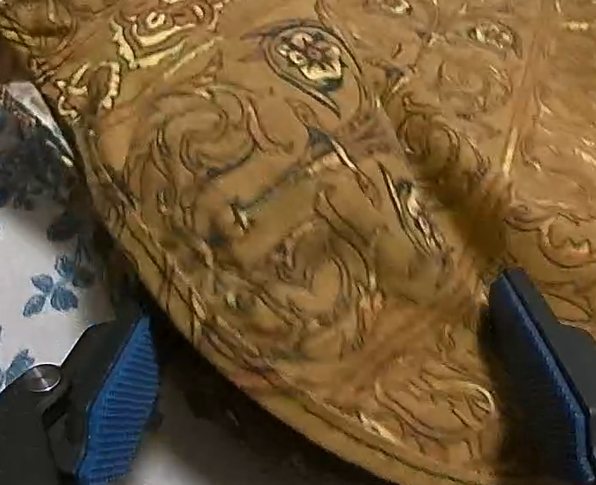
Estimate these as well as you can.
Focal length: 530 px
Given point [355, 283] and point [85, 295], return the one closer to the camera. Answer: Point [355, 283] is in front.
Looking at this photo, what's the depth of point [171, 215]? Answer: About 10.3cm from the camera.
For this image, determine the depth of point [61, 398]. Answer: Estimated at 7.7cm.
Estimate the camera's range to point [339, 239]. Answer: About 10.5cm.
